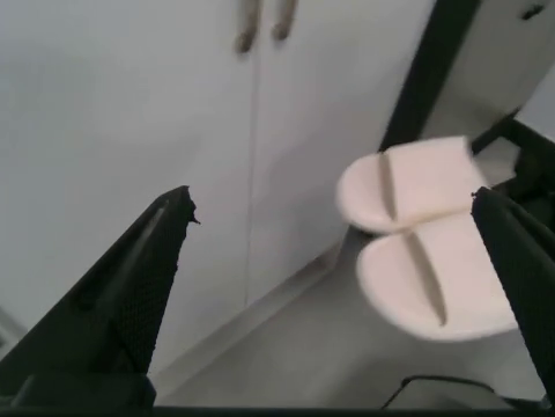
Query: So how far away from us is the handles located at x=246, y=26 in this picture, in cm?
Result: 32.9
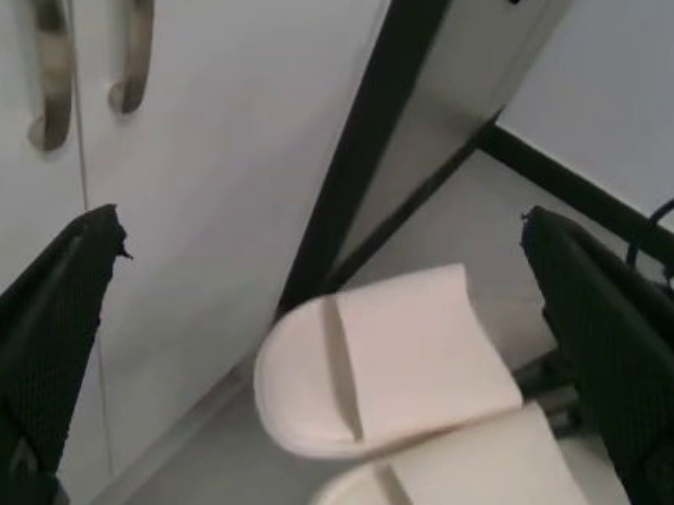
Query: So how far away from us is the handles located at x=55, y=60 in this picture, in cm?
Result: 21.0
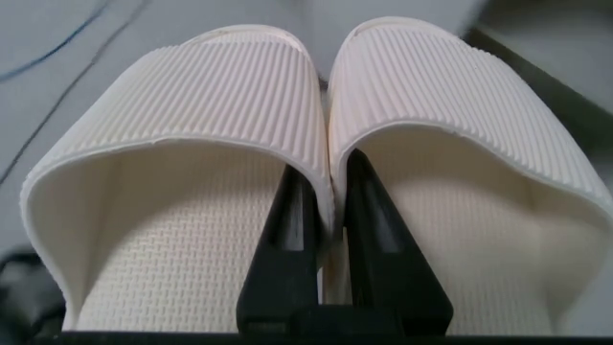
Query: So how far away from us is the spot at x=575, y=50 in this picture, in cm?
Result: 40.3
